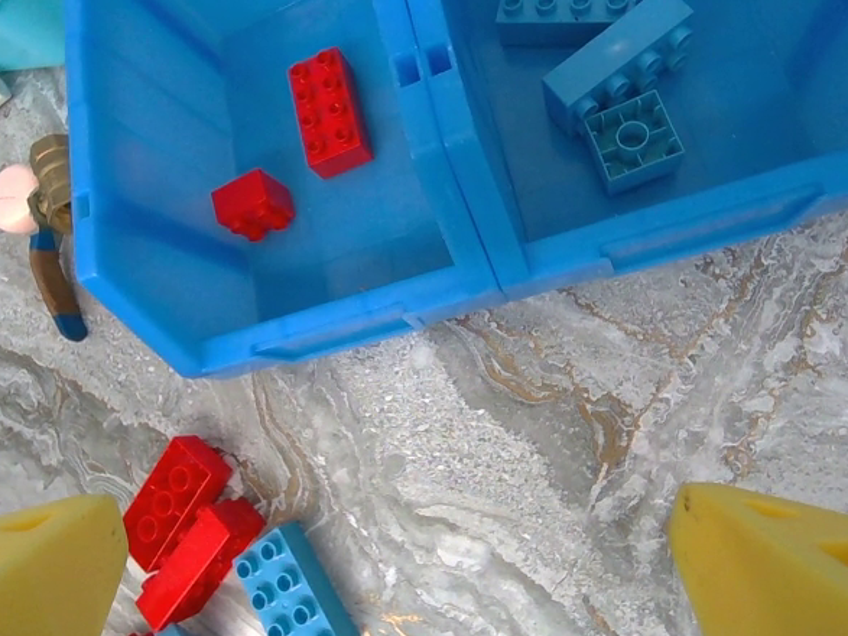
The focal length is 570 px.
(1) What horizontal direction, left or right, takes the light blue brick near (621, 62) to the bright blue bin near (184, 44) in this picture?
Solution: Left.
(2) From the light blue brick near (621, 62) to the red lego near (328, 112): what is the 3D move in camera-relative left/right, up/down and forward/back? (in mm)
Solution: 132 mm to the left / 2 mm down / 59 mm forward.
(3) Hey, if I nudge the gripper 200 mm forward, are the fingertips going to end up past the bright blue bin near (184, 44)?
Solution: No.
